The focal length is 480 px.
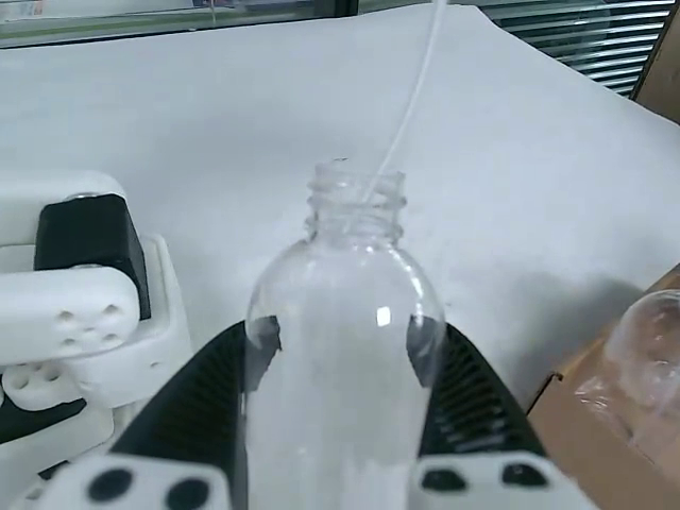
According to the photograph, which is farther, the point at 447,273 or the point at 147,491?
the point at 447,273

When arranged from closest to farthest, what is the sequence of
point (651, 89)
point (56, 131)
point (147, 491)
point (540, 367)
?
point (147, 491) → point (540, 367) → point (56, 131) → point (651, 89)

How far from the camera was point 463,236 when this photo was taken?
327 millimetres

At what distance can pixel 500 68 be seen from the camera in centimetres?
52.4

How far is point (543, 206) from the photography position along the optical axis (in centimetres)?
35.6

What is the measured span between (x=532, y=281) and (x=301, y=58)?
0.34 metres

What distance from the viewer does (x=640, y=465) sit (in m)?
0.19

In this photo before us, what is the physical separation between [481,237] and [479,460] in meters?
0.26

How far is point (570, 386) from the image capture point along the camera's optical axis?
204 mm

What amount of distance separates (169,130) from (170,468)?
0.36 metres

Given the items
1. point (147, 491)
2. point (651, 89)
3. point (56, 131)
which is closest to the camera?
point (147, 491)

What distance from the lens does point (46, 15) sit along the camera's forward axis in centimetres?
53.2

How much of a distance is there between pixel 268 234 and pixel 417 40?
0.37 meters

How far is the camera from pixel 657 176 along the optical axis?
395 millimetres

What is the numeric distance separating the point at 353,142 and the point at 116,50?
0.27 metres

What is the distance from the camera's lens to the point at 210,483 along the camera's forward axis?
7.2cm

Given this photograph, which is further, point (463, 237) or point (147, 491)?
point (463, 237)

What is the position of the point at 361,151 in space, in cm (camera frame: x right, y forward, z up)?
(0.9, 39.1, 8.5)

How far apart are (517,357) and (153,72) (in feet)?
1.34

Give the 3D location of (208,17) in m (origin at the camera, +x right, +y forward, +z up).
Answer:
(-0.171, 0.583, 0.288)

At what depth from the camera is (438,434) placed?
3.52 inches

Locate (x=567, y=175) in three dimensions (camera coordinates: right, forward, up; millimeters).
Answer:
(175, 388, 64)

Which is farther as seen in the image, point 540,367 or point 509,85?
point 509,85
